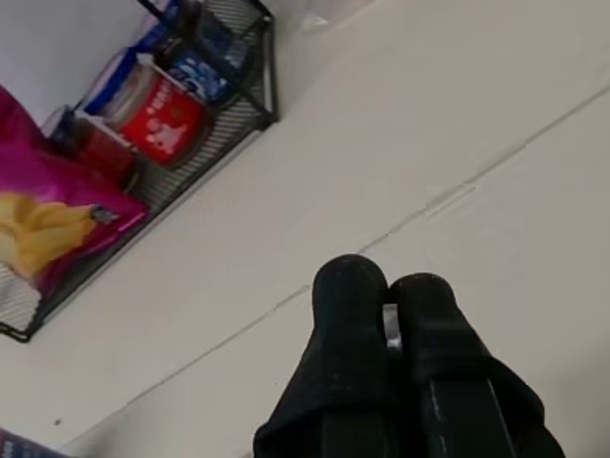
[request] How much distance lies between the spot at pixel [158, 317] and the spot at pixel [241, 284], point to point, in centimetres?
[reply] 7.6 centimetres
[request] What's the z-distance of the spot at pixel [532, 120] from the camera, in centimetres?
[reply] 22.5 centimetres
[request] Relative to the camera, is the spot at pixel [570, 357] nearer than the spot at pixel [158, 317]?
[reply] Yes
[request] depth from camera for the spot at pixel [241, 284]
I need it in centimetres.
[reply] 31.2 centimetres
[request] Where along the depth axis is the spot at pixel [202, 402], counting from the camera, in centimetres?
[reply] 27.2 centimetres
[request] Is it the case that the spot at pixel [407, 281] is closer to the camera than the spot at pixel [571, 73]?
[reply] Yes
